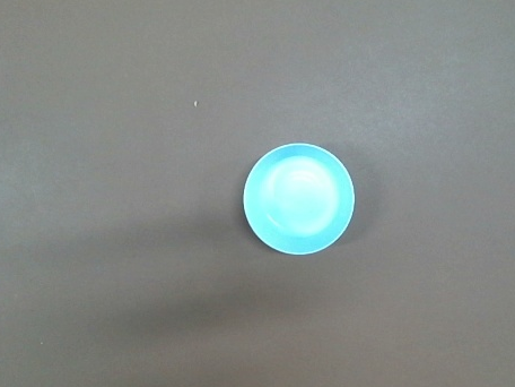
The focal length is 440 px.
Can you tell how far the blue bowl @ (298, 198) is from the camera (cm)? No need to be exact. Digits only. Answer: 51
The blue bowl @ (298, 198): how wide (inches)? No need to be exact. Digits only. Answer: 5
